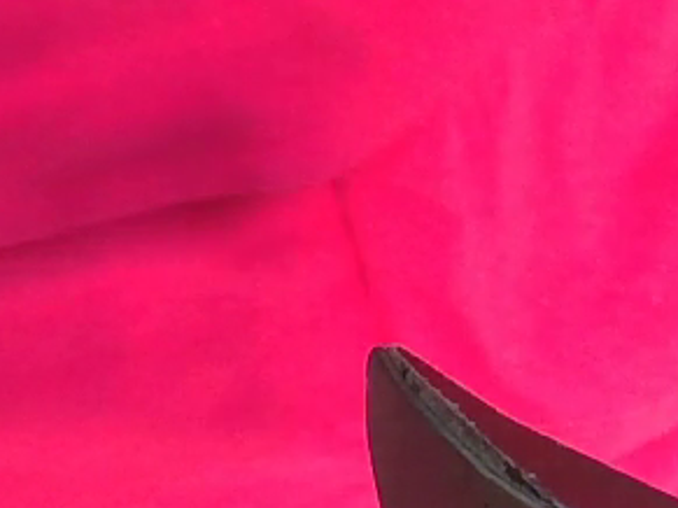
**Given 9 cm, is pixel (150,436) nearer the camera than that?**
No.

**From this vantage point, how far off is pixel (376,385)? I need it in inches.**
Estimated at 5.7 in.

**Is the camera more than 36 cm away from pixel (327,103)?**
No.

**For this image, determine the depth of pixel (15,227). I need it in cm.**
17.8 cm.

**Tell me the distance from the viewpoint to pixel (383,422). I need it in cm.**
It's 14.0 cm away.

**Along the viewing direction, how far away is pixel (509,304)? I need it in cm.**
Approximately 23.1 cm.

